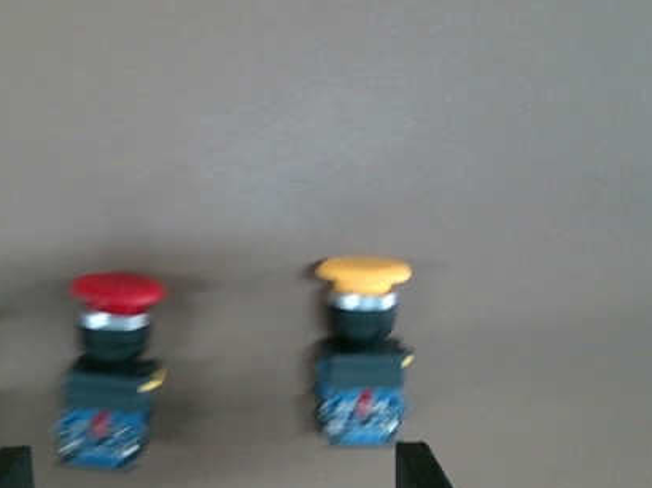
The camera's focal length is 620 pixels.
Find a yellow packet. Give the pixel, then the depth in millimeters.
Not visible

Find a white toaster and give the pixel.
White toaster not found

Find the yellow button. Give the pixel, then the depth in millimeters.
(364, 348), 267 millimetres

